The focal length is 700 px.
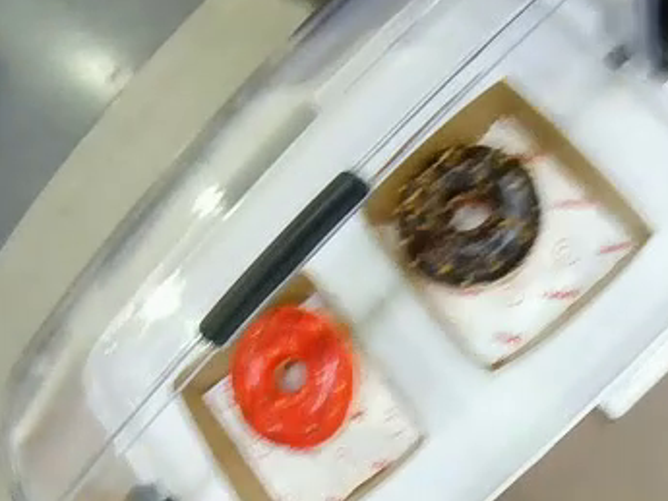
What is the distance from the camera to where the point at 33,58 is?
2.001 metres

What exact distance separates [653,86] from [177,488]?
42.7cm

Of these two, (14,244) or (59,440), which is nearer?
(59,440)

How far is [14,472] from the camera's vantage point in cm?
35.5

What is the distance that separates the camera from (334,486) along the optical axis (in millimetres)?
445

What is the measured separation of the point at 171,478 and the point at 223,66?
1327 millimetres

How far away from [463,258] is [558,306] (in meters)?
0.066

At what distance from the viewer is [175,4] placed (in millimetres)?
1797

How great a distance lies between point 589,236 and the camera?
0.415 m

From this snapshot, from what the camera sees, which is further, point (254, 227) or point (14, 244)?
point (14, 244)

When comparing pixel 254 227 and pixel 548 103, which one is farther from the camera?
pixel 254 227

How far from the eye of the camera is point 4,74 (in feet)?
6.719

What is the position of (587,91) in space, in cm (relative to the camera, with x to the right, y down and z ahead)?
(16.2, -10.7, 43.2)

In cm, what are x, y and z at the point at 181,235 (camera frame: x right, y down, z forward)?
(-7.3, -0.8, 33.1)

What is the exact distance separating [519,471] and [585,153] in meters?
0.198

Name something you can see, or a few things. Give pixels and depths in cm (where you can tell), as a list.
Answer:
- tilted-back clear lid (370, 74)
- red donut (293, 374): 45.1 cm

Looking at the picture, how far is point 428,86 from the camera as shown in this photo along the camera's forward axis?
1.582 feet

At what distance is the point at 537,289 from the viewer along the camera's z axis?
0.420m
